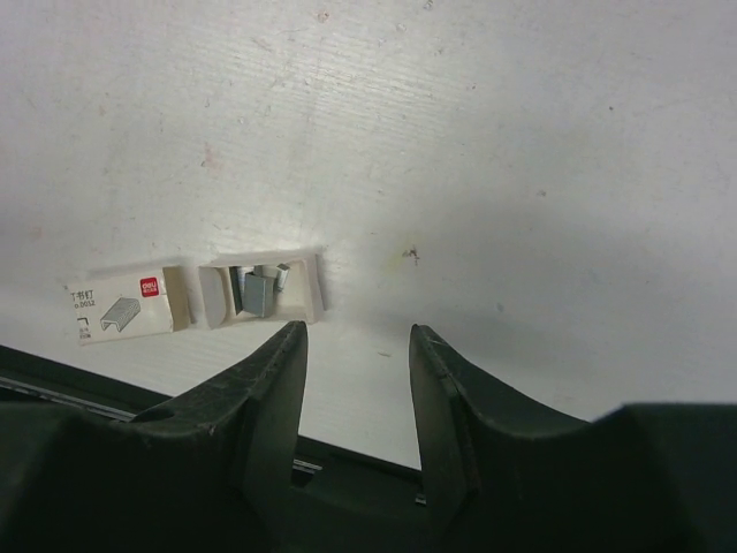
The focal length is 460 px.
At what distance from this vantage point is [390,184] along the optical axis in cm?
19.7

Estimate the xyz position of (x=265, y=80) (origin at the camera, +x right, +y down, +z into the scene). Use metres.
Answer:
(-0.043, -0.083, 0.193)

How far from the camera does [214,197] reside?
0.21m

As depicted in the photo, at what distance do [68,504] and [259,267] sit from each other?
0.592ft

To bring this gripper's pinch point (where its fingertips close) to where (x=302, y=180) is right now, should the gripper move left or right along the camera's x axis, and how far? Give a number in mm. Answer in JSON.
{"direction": "left", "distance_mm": 25}

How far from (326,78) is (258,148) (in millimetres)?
42

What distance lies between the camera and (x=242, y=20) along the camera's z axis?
0.616ft

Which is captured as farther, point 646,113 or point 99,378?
point 99,378

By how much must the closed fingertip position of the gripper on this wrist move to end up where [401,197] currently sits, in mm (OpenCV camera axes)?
(18, -52, 48)

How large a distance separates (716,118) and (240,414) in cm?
20.6

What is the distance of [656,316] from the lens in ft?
0.64

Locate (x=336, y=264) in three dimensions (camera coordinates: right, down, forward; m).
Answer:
(-0.013, -0.005, 0.208)

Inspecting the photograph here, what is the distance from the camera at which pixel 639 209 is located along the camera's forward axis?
7.35 inches

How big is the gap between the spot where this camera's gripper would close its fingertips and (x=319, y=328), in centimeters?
7.0

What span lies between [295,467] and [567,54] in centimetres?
23.2

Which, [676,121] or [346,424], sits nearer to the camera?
[676,121]

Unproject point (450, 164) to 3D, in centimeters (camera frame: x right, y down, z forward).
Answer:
(3.6, -4.7, 19.2)

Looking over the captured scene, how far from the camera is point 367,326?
0.21 metres

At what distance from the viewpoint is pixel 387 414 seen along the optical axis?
0.22 m

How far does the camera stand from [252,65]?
192 millimetres

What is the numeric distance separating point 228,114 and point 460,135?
0.10m

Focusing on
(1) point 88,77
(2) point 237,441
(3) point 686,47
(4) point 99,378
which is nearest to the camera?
(2) point 237,441

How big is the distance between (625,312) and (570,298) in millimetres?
25

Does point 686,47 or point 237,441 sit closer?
point 237,441

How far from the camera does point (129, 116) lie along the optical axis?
0.667ft

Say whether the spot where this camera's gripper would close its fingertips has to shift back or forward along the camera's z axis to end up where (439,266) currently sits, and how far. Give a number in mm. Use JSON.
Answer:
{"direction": "forward", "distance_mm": 53}

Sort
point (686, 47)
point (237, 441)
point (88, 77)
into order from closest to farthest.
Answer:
point (237, 441) < point (686, 47) < point (88, 77)
